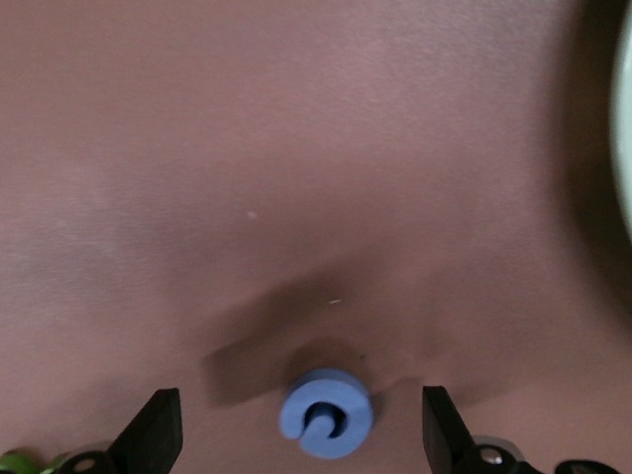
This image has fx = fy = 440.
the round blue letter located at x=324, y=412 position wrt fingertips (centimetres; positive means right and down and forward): [+0.8, +0.1, -0.9]
